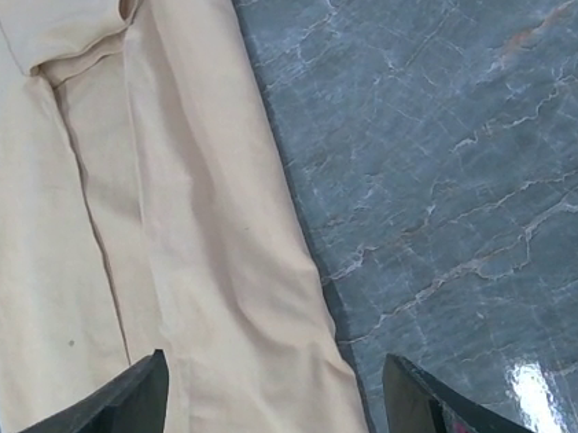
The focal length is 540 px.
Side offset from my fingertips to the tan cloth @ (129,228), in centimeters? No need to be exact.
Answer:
I'd say 10 cm to the left.
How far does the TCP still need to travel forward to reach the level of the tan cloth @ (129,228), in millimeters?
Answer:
197 mm.
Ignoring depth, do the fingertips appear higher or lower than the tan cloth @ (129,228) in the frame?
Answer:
The fingertips are lower in the frame.
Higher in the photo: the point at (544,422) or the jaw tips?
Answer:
In the photo, the jaw tips appear higher than the point at (544,422).
